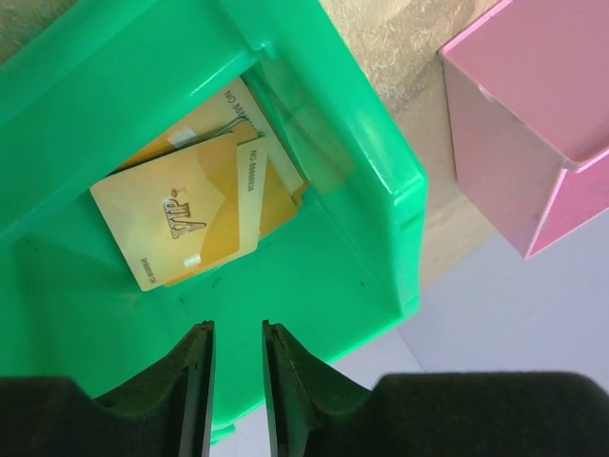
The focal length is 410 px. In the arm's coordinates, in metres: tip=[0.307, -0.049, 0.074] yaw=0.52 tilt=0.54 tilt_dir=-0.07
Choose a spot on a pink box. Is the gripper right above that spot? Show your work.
Pink box: at (544, 59)
Going straight down, the gripper lands at: (178, 216)
Gap right in the picture ≈ 0.149 m
Gap up in the picture ≈ 0.044 m
Picture right, in the arm's axes = (cos(yaw), sin(yaw)) = (cos(0.52), sin(0.52)) = (0.868, 0.497)
Picture up, in the arm's axes = (-sin(yaw), cos(yaw)) = (-0.497, 0.868)
Move = gap right · picture right + gap up · picture up = 0.149 · (0.868, 0.497) + 0.044 · (-0.497, 0.868) = (0.107, 0.112) m
Goal = tip + move = (0.307, -0.049) + (0.107, 0.112) = (0.414, 0.063) m
Length of the move = √(0.107² + 0.112²) = 0.155 m
Lined up (within 0.02 m)? 0.155 ≥ 0.02, so no
